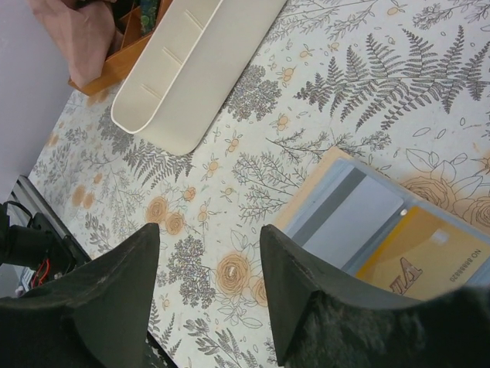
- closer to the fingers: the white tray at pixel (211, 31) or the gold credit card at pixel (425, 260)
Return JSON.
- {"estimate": "gold credit card"}
